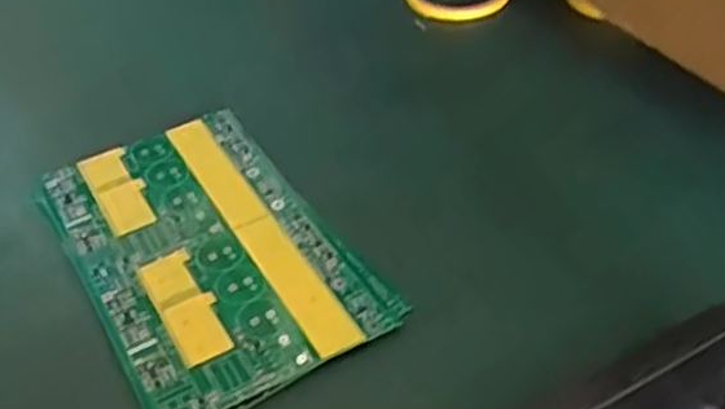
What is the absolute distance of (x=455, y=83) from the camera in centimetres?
63.7

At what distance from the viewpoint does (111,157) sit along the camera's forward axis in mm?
605

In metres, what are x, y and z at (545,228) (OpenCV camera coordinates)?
(0.114, 0.015, 0.539)

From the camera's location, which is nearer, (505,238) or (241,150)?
(505,238)

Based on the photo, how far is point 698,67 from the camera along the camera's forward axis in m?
0.558

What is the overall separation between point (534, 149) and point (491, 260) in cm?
9.4

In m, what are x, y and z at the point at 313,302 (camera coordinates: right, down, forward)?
(-0.029, 0.058, 0.502)

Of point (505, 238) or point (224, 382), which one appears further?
point (505, 238)

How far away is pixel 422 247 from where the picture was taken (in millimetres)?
555

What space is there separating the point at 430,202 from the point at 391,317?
11.0 cm

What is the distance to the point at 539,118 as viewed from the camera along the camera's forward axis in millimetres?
605

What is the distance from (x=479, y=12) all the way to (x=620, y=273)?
324 millimetres

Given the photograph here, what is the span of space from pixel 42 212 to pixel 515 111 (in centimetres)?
33.4

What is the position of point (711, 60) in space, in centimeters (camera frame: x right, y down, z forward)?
(21.9, -9.1, 54.8)

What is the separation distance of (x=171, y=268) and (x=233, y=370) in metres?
0.088

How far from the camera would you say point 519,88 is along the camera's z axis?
628mm

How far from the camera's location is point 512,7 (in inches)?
29.05

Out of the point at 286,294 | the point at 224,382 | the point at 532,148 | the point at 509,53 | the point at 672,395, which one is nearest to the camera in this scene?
the point at 672,395

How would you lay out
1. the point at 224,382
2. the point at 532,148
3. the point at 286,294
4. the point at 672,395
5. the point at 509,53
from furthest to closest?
the point at 509,53, the point at 532,148, the point at 286,294, the point at 224,382, the point at 672,395

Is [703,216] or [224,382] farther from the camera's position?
[703,216]

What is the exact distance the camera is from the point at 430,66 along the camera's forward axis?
25.79 inches

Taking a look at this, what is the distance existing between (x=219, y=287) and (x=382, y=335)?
0.103 meters

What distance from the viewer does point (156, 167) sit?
0.599m
